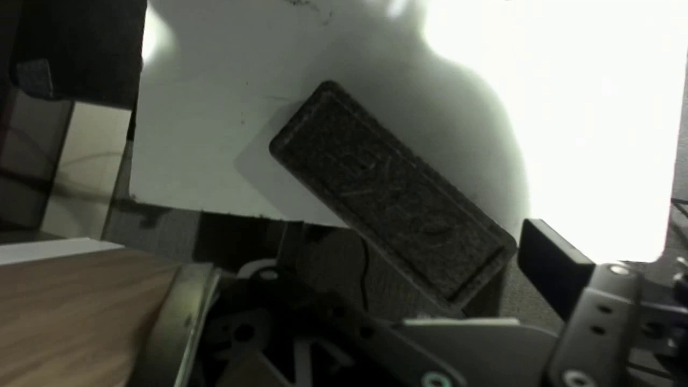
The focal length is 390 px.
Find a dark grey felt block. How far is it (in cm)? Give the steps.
Location: (392, 193)
Opposite edges: (295, 114), (487, 282)
Span in pixels = √((487 - 295)² + (282 - 114)²) = 255 px
Real span ≈ 12.0 cm
Distance = focal length · real span / span in pixels = 390 · 12.0 / 255 = 18.4 cm
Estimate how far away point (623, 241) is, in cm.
20.2
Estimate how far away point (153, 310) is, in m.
0.75
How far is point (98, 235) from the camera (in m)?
1.24
